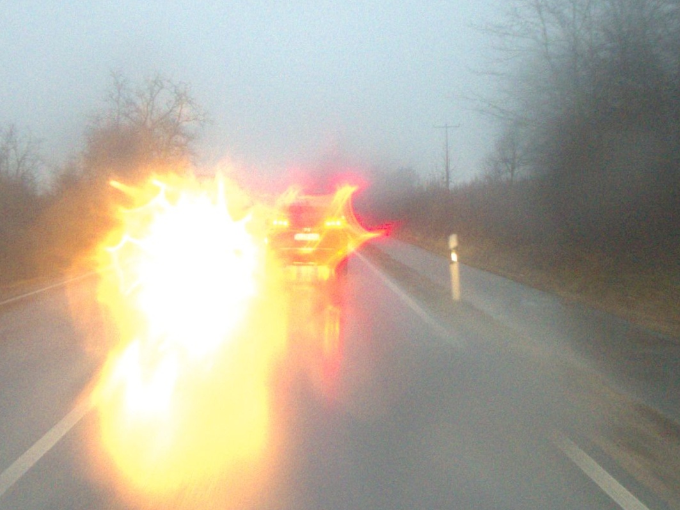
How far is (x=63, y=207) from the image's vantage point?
39042 millimetres

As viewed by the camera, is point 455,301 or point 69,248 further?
point 69,248

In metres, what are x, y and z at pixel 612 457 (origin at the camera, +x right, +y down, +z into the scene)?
(1.81, 1.28, 6.96)

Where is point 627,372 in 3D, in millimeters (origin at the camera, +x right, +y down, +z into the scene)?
(2983, 1153, 10808)

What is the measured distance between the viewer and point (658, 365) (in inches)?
463

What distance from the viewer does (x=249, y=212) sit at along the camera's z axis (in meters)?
20.8

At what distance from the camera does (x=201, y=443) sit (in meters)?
6.71

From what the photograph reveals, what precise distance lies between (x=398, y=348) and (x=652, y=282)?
8.95 meters

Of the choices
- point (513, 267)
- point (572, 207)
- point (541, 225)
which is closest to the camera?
point (513, 267)

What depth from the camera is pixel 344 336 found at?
68.5 ft

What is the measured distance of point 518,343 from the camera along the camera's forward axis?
12.7 meters

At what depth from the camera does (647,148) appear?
2663 centimetres

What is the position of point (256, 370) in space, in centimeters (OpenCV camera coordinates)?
(-78, 102, 967)

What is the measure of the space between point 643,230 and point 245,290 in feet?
45.6

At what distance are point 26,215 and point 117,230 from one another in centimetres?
1431

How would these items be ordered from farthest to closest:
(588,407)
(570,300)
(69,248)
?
(69,248), (570,300), (588,407)

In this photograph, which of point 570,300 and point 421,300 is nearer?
point 421,300

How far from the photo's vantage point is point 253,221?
20772 millimetres

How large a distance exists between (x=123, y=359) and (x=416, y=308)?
710cm

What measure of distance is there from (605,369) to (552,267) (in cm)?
1413

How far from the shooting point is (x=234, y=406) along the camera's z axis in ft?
26.1

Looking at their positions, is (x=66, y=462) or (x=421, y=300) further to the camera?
(x=421, y=300)

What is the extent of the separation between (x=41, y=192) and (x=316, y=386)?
1913 centimetres
